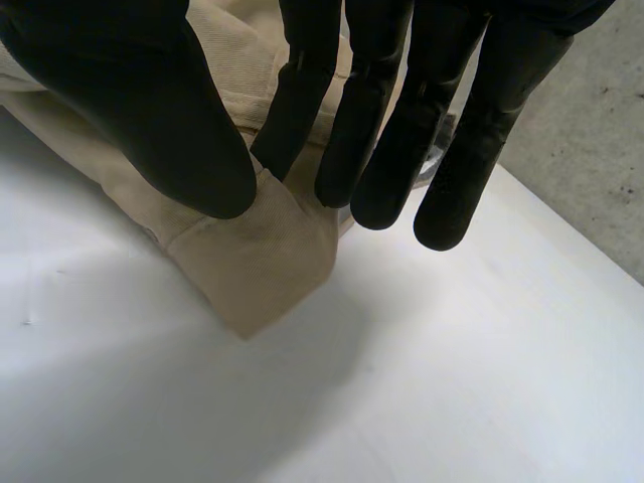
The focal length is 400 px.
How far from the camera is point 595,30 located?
0.510 metres

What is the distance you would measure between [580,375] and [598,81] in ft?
1.493

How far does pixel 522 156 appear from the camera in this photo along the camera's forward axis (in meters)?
0.585

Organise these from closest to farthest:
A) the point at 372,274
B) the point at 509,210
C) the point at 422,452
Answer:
the point at 422,452 → the point at 372,274 → the point at 509,210

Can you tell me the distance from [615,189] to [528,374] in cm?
43.8

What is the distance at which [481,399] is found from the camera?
181mm

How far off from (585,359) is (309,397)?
203mm

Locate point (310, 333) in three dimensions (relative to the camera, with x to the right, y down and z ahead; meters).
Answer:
(-0.003, 0.040, 0.165)

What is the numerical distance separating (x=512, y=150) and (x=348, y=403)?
0.559 metres

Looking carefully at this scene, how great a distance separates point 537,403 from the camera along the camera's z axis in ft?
0.644

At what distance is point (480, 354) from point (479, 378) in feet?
0.053

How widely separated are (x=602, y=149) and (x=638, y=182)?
0.060 m

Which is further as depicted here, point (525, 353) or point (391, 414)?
point (525, 353)

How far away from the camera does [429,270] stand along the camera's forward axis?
0.232m

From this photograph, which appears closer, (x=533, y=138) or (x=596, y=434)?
(x=596, y=434)

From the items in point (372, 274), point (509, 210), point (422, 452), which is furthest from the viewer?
point (509, 210)

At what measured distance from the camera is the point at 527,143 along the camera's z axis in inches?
22.79

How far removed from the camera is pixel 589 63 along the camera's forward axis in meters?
0.518

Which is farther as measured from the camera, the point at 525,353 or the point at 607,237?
the point at 607,237

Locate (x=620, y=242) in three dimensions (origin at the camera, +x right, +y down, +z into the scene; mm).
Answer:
(400, 5, 520)

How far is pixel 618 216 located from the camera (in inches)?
20.41

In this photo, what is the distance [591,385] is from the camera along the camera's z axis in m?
0.229

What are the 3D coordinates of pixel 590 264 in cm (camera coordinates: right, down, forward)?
(31.1, 3.0, 45.0)
